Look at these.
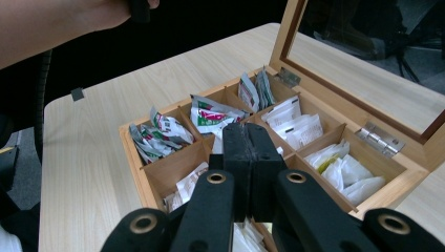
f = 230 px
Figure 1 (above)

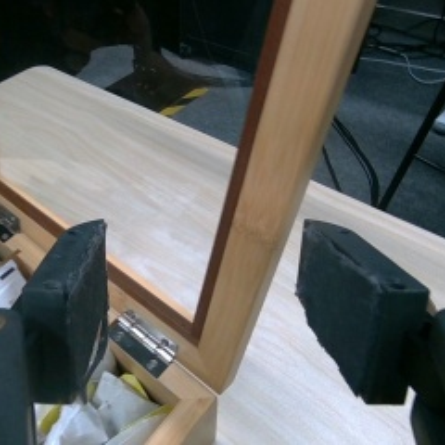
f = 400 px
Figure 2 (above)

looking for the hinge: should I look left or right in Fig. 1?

right

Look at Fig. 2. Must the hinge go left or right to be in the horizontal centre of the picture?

right

